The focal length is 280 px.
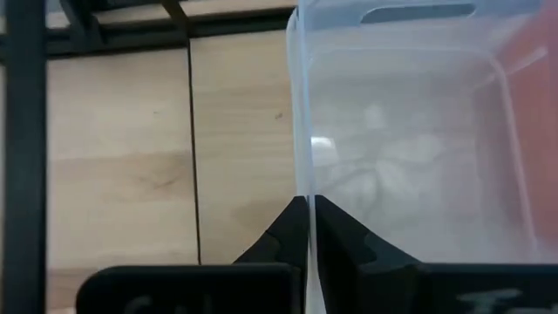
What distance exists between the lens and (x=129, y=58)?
0.263 metres

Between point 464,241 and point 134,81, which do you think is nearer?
point 464,241

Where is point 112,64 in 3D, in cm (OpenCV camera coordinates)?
(-16.0, -9.0, 26.4)

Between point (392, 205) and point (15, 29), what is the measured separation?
20.6cm

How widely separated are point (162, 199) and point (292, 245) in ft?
0.707

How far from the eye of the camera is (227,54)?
8.46 inches

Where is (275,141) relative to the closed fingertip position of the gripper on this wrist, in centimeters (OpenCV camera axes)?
(-1.5, -3.2, 9.8)

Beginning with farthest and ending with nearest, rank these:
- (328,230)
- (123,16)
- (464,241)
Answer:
(123,16) > (464,241) > (328,230)

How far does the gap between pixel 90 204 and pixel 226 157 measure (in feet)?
0.482

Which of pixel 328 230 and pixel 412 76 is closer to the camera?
pixel 328 230

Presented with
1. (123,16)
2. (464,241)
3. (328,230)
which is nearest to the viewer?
(328,230)

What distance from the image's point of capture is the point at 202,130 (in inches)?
8.31

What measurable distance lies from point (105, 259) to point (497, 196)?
0.320m

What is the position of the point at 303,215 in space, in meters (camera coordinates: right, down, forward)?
(0.007, 0.017, 0.086)

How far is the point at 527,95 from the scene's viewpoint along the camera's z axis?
0.631ft

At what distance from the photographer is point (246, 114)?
210 mm

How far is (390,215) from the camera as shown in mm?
198

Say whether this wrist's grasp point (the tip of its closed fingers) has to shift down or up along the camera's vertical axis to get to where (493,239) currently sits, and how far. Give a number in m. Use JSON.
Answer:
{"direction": "down", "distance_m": 0.036}

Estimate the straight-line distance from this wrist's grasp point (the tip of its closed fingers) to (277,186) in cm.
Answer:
9.6

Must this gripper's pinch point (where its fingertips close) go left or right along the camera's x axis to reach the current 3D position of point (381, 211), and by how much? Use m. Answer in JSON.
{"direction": "right", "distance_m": 0.060}

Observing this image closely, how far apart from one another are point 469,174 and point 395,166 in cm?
5.3

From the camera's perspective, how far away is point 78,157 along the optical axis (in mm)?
258

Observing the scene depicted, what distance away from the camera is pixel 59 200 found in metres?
0.255

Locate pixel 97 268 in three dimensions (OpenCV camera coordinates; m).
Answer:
(-0.165, 0.096, 0.249)

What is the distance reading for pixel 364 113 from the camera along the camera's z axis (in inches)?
8.03

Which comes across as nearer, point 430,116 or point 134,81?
point 430,116

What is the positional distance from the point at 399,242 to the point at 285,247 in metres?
0.158
